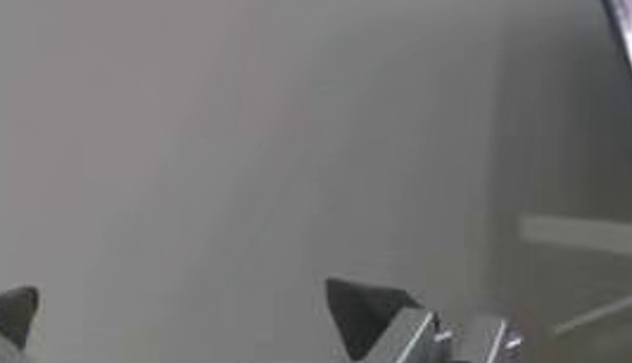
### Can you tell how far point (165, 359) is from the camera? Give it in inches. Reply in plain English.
Looks like 21.5 inches.

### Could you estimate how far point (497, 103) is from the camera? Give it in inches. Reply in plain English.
26.6 inches or so.

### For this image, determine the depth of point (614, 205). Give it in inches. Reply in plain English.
The depth is 28.7 inches.

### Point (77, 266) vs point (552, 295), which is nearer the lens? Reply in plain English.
The closer one is point (77, 266).

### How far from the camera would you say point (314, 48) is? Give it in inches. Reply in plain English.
It's 23.5 inches away.

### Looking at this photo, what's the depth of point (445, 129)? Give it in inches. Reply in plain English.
Point (445, 129) sits about 25.7 inches away.

